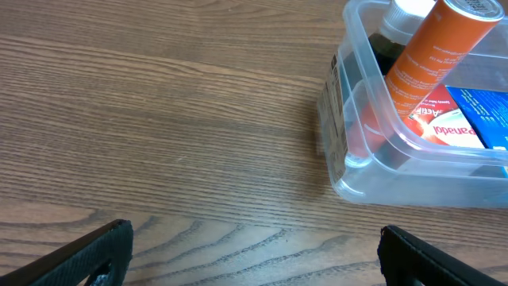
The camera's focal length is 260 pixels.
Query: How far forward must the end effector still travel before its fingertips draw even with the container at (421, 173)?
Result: Close to 75 mm.
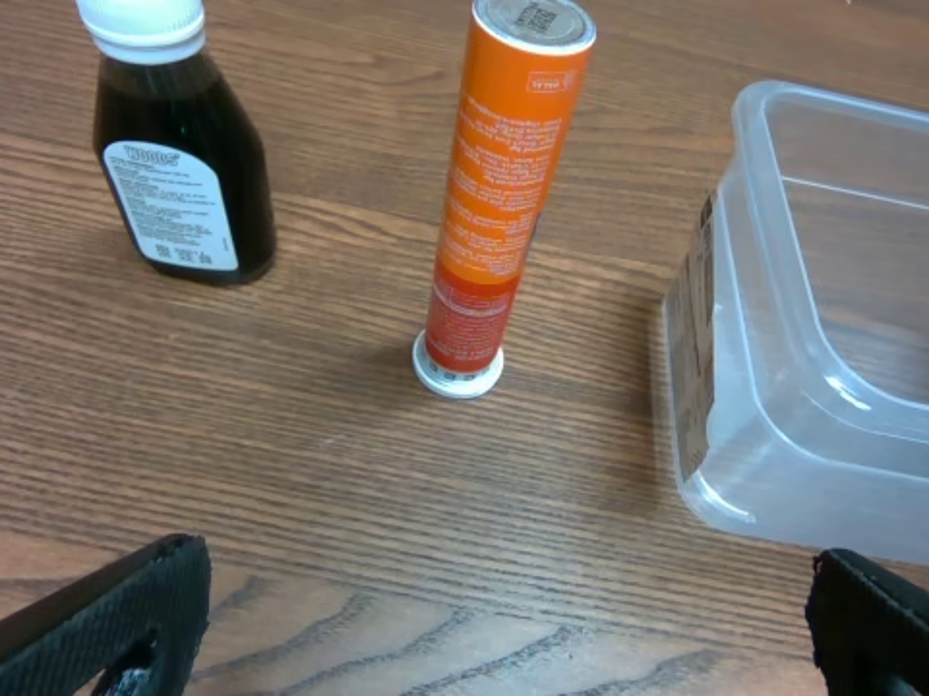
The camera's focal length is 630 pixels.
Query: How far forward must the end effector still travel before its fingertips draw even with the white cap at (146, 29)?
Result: Close to 112 mm.
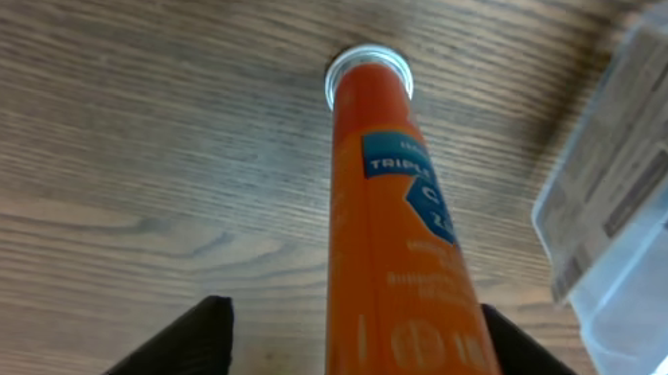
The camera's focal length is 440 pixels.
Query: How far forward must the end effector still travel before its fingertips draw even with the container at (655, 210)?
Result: Close to 33 mm.
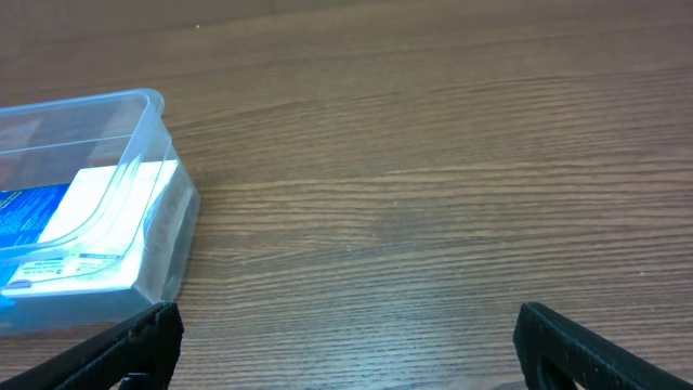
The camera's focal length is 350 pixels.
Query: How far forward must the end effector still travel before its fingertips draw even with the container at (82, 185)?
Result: Close to 170 mm.
